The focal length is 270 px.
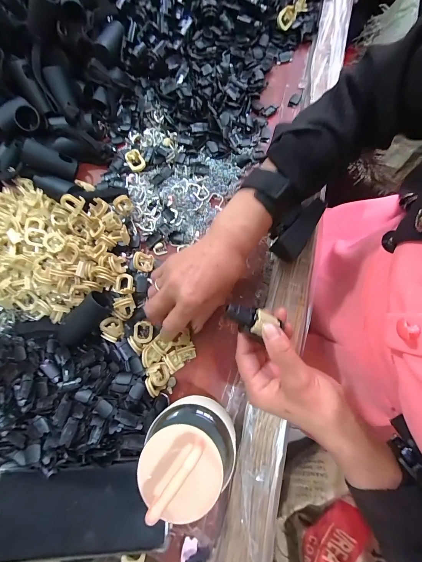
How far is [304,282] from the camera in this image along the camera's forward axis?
31.2 centimetres

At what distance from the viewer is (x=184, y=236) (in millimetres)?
349

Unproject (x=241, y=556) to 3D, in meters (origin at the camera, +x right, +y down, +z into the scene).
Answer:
(0.028, 0.252, 0.247)

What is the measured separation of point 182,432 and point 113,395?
12.1 centimetres

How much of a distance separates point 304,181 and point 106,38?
34.4cm

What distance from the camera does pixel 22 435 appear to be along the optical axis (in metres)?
0.270

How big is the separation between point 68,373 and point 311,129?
34.2 centimetres

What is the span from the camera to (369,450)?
0.675ft

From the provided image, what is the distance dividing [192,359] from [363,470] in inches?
7.11

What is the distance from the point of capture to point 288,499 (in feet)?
2.186

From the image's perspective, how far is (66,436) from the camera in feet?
0.864

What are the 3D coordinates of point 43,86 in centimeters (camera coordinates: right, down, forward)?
(-23.1, -27.0, 37.3)

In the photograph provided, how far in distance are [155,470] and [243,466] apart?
11.5cm

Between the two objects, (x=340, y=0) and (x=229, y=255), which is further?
(x=340, y=0)

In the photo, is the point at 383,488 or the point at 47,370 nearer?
the point at 383,488

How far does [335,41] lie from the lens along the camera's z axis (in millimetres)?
397

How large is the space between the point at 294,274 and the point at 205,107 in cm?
25.0

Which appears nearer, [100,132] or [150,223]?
[150,223]

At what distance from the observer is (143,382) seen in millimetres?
288

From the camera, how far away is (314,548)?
556 millimetres

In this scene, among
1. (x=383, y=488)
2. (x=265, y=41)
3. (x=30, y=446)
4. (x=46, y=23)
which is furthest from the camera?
(x=265, y=41)

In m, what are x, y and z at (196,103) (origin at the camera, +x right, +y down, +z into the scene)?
(-0.020, -0.238, 0.362)

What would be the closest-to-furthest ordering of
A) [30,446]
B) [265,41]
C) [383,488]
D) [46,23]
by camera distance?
[383,488]
[30,446]
[46,23]
[265,41]
